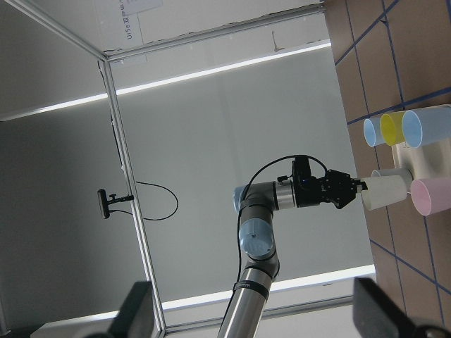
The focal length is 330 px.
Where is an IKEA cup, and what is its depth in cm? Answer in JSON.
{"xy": [431, 193], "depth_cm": 63.4}
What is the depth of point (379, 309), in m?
0.12
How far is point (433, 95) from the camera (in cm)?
69.6
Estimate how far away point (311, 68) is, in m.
2.19
